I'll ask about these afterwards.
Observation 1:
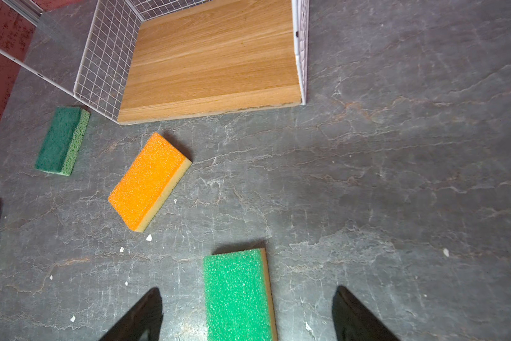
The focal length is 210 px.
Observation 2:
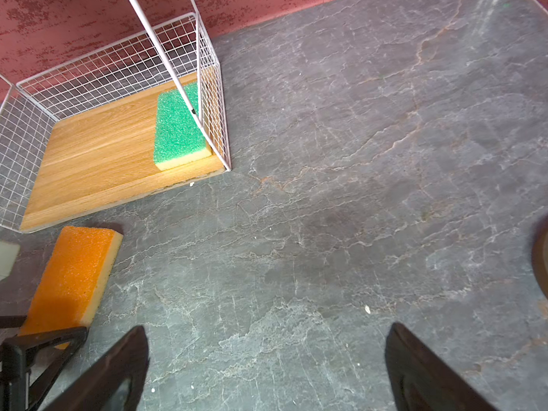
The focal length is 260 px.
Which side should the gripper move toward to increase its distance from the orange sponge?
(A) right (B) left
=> (A) right
